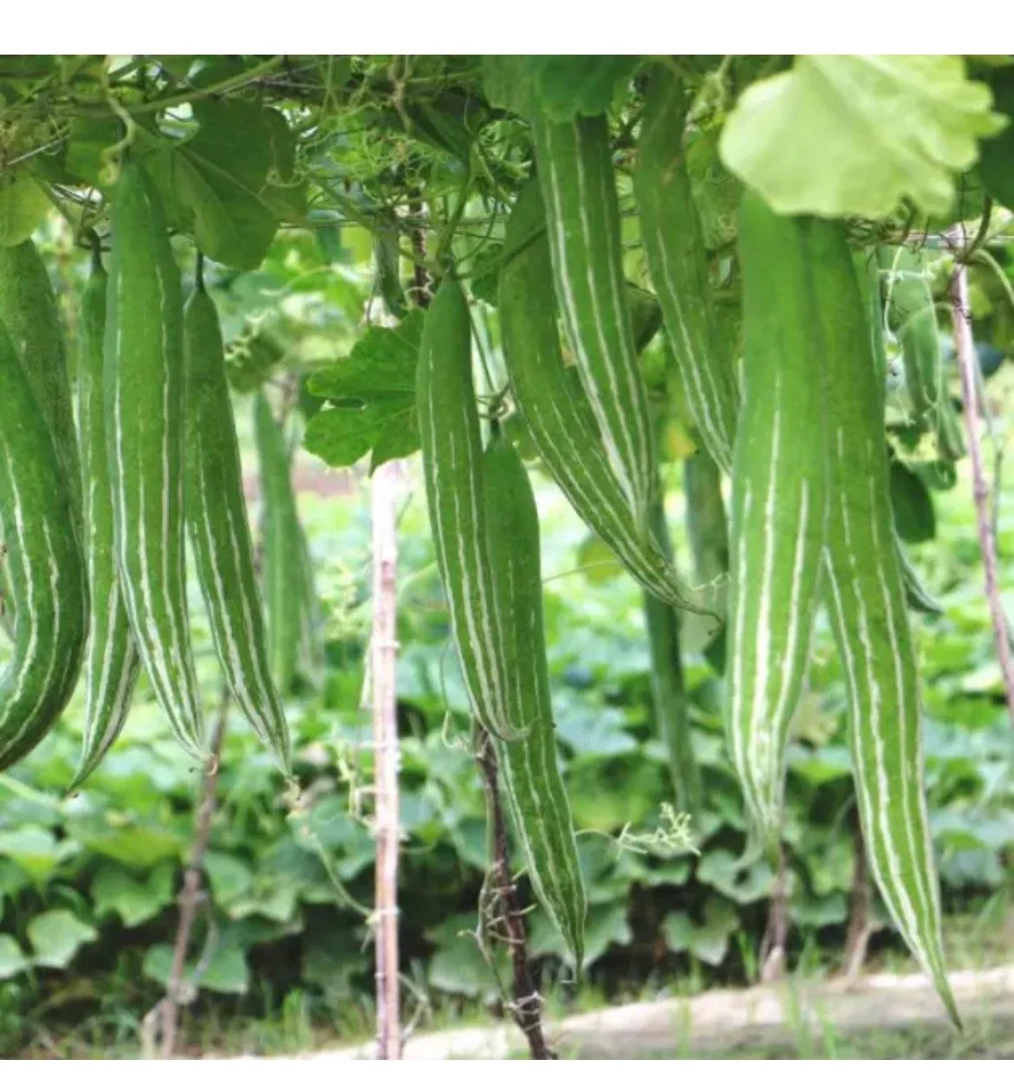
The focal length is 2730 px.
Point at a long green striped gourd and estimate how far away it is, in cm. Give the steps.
Pixel: (872, 614)
Opposite edges: (823, 221), (954, 1017)
Size in the image = sqrt((954 - 823)**2 + (1017 - 221)**2) = 807 px
Real size ~ 52.3 cm
Distance = focal length * real size / size in the image = 2730 * 52.3 / 807 = 176.9 cm
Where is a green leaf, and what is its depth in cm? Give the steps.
Pixel: (859, 133)
Opposite edges: (719, 148), (1001, 118)
Size in the image = sqrt((1001 - 719)**2 + (148 - 118)**2) = 284 px
Real size ~ 16.5 cm
Distance = focal length * real size / size in the image = 2730 * 16.5 / 284 = 158.6 cm
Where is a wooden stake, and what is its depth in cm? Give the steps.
Pixel: (387, 756)
Opposite edges: (387, 463), (387, 1057)
Size in the image = 1057 - 463 = 594 px
Real size ~ 78.7 cm
Distance = focal length * real size / size in the image = 2730 * 78.7 / 594 = 361.7 cm
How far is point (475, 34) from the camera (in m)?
1.856
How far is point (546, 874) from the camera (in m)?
2.065
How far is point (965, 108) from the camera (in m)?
1.604
